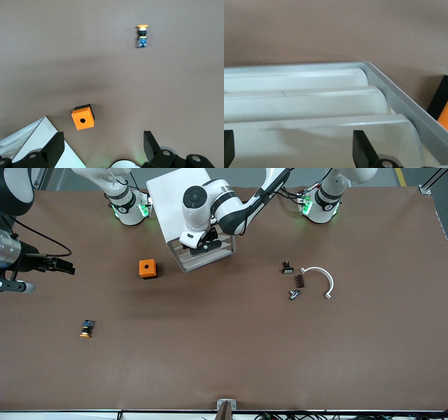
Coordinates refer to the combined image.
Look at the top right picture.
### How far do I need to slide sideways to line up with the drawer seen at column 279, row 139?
Left 0.016 m.

